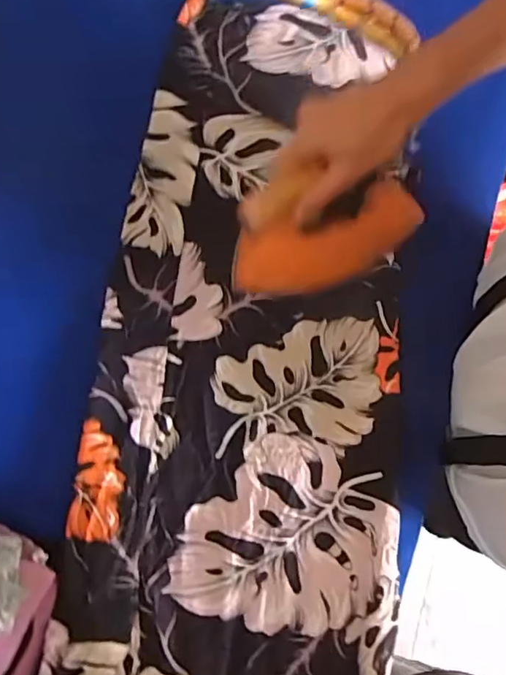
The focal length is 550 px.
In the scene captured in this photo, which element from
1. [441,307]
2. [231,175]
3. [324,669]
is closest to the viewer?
[324,669]

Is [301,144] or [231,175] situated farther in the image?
[231,175]

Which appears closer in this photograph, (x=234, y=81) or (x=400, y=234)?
(x=400, y=234)

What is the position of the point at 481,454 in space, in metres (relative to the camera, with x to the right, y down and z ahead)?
(0.183, 0.093, 0.425)

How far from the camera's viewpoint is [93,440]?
1.736ft

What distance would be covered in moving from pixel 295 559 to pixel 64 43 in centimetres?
67.0

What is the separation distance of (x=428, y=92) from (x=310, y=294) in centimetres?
20.7

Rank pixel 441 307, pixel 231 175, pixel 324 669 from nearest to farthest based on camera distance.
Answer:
pixel 324 669
pixel 441 307
pixel 231 175

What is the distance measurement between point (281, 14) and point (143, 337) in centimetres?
40.9

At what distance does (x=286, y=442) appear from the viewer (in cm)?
51.7

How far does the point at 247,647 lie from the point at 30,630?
0.189 metres

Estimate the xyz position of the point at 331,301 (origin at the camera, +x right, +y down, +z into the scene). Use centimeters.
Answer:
(8.0, -3.5, 56.3)

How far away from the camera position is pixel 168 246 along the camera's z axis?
589 mm

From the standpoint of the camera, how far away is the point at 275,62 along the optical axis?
26.02 inches

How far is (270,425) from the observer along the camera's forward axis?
52.8cm

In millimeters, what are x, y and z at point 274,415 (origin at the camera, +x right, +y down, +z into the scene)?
(22, 76, 528)

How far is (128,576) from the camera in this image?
0.486 m

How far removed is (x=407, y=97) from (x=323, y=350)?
0.228 meters

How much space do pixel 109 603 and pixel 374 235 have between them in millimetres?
431

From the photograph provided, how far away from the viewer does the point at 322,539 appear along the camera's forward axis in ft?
1.619

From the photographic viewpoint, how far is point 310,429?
0.524m

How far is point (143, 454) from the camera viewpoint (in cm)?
53.2

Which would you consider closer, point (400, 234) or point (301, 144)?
point (301, 144)
